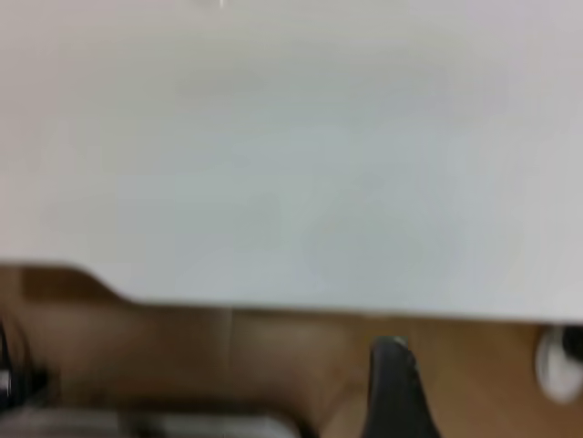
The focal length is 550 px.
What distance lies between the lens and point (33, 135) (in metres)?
0.44

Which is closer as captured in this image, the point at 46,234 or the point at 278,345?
the point at 46,234

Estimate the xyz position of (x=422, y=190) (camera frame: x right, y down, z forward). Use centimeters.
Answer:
(10.4, -2.6, 42.5)

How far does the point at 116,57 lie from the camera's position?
44.7 cm

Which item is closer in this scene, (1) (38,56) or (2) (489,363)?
(1) (38,56)

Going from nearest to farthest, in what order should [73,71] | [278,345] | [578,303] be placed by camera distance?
[578,303] < [73,71] < [278,345]

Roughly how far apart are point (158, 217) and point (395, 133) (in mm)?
196

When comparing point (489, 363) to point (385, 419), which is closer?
point (385, 419)

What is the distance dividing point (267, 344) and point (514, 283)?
8.80 inches

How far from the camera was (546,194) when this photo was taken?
0.42 metres

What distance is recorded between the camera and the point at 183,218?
0.43 meters

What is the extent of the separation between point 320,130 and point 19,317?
0.31 metres

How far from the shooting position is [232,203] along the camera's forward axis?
43.0cm

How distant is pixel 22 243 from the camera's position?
1.418 feet

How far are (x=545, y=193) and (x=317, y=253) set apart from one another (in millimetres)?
177

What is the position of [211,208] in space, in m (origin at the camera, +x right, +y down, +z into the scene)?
(-0.058, -0.012, 0.430)

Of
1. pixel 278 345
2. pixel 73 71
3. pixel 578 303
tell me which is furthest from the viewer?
pixel 278 345

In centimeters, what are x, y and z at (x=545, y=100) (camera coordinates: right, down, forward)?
(19.8, -9.5, 42.9)

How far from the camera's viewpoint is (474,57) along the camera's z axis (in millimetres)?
435

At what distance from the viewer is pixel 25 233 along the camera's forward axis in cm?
43.3

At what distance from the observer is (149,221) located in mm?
430

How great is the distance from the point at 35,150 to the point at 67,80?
61 millimetres

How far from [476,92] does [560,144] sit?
7.4 cm
